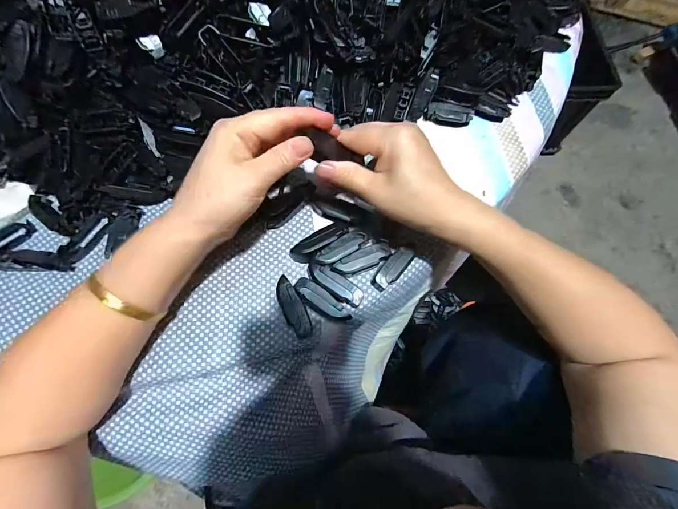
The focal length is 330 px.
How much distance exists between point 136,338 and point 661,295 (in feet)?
5.165

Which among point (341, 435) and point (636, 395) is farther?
point (341, 435)

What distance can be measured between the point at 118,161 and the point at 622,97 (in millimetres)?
1937

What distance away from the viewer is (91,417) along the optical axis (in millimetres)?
247

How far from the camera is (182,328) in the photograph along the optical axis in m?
0.287

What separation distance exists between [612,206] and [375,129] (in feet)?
4.948

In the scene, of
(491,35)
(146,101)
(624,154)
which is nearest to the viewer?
(146,101)

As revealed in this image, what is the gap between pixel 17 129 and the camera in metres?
0.281

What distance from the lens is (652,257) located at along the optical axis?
3.930ft

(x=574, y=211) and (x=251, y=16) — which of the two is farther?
(x=574, y=211)

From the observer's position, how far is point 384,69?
1.077ft

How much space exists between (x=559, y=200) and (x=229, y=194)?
1422 mm

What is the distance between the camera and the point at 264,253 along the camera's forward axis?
0.309m

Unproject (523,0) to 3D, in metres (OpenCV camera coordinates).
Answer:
(0.198, -0.273, 0.349)

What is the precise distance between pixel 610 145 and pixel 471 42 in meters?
1.569

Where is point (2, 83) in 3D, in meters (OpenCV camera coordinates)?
(-0.284, -0.145, 0.277)

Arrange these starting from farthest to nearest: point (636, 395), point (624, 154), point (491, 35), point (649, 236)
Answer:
1. point (624, 154)
2. point (649, 236)
3. point (491, 35)
4. point (636, 395)

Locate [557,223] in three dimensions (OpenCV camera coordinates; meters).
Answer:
(0.860, -0.121, 1.291)

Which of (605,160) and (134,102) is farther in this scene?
(605,160)

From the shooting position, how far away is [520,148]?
349mm

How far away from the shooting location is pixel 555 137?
120.9 cm

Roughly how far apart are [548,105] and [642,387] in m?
0.299

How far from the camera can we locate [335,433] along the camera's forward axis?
363 millimetres
